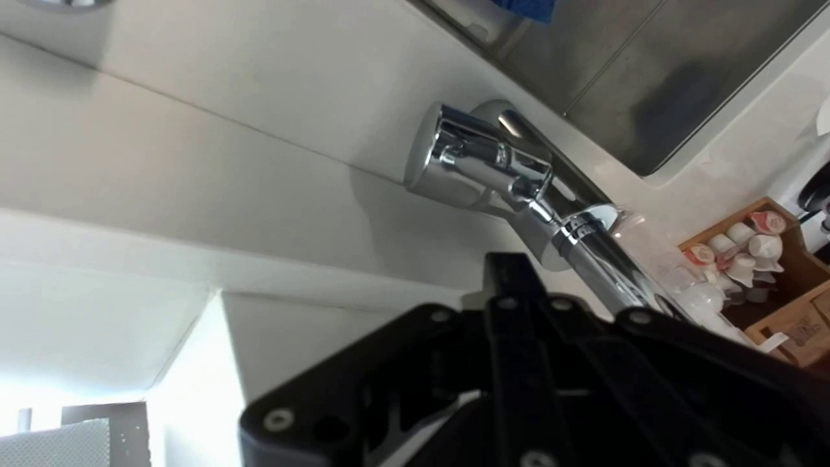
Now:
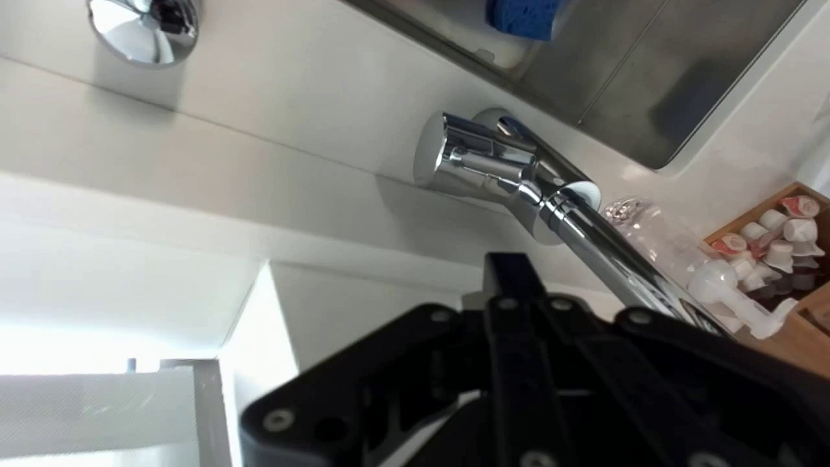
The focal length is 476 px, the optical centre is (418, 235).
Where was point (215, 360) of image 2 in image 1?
[141, 404]
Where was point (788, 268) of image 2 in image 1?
[749, 283]
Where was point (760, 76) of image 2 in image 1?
[760, 89]
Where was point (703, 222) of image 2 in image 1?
[676, 231]
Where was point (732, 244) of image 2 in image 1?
[700, 255]
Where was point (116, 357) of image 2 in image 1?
out of view
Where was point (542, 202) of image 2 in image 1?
[555, 224]
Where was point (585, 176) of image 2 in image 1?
[605, 196]
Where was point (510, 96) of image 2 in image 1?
[515, 87]
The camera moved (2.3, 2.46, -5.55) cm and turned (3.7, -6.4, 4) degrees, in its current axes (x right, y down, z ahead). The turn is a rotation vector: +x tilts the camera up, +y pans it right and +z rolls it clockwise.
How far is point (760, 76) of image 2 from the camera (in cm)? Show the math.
In image 1: (760, 89)
Lens distortion: small
Corrected for the turn = (760, 89) rotated by (-3.7, 6.4, -4) degrees = (828, 83)
Shift in x = 828 - 760 = 68 px
Pixels from centre = 828 - 418 = 410 px
Depth = (focal length * move right - pixels from centre * move ahead) / shift = (476 * 2.3 - 410 * (-5.55)) / 68 = (1094.8 - (-2275.5)) / 68 = 3370.3 / 68 = 49.6 cm
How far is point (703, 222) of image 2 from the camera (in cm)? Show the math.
In image 1: (676, 231)
Lens distortion: small
Corrected for the turn = (676, 231) rotated by (-3.7, 6.4, -4) degrees = (750, 241)
Shift in x = 750 - 703 = 47 px
Pixels from centre = 750 - 418 = 332 px
Depth = (focal length * move right - pixels from centre * move ahead) / shift = (476 * 2.3 - 332 * (-5.55)) / 47 = (1094.8 - (-1842.6)) / 47 = 2937.4 / 47 = 62.5 cm
